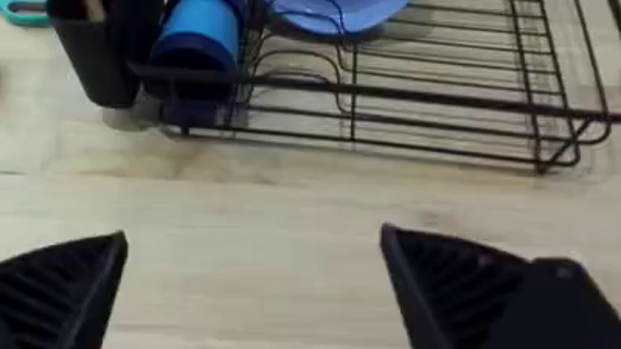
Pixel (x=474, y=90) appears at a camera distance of 0.58 metres.
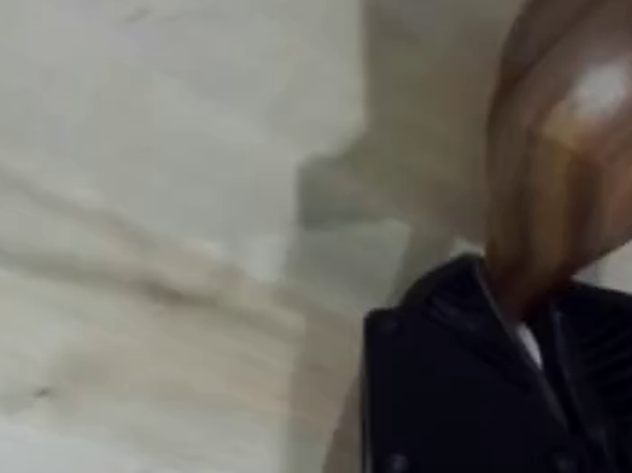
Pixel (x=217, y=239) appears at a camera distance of 0.22 metres.
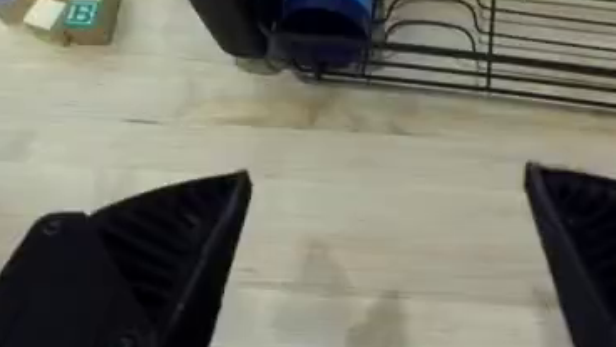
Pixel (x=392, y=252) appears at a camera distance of 0.49 metres.
